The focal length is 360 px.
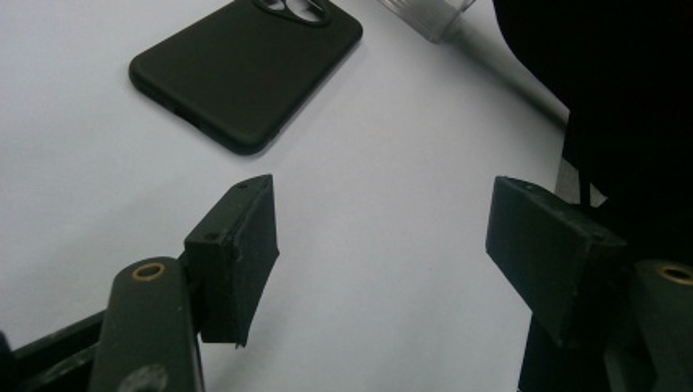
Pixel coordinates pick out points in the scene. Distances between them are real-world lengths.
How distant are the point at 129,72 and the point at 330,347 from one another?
16.3 cm

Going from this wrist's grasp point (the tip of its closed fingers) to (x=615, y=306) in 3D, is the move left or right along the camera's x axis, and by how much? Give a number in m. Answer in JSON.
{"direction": "right", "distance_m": 0.042}

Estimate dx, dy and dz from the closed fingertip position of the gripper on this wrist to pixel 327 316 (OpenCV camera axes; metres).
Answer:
(-0.018, 0.052, 0.049)

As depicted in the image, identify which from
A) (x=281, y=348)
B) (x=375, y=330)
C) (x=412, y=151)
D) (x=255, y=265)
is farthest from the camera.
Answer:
(x=412, y=151)

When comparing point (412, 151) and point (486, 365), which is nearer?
point (486, 365)

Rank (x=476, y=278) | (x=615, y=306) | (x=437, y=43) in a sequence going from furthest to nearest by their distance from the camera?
(x=437, y=43) > (x=476, y=278) > (x=615, y=306)

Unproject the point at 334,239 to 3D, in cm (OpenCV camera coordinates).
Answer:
(-0.6, 2.2, 18.2)

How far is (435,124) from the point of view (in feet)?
0.874

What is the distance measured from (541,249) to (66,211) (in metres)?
0.166

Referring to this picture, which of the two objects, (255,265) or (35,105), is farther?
(35,105)

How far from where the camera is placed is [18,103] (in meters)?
0.152

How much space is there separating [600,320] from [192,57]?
206 millimetres

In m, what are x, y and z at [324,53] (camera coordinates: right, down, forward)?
(-0.015, -0.096, 0.238)

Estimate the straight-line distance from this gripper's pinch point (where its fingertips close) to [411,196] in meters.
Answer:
0.111

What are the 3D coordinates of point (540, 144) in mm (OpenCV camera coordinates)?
(174, -46, 317)

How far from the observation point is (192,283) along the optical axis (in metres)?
0.073

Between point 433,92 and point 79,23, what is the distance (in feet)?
0.769

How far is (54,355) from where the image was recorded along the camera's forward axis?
0.061m

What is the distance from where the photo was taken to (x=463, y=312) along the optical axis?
7.55 inches

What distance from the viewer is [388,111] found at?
25.1cm

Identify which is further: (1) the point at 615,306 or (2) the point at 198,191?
(2) the point at 198,191

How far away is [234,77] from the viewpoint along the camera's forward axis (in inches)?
7.70

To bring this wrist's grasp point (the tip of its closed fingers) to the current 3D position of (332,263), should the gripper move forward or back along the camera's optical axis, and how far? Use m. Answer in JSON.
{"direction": "forward", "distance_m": 0.063}

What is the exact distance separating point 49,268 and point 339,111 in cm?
16.6

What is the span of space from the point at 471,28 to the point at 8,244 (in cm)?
40.6

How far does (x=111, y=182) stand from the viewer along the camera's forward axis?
151 millimetres

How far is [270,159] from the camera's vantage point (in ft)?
0.623
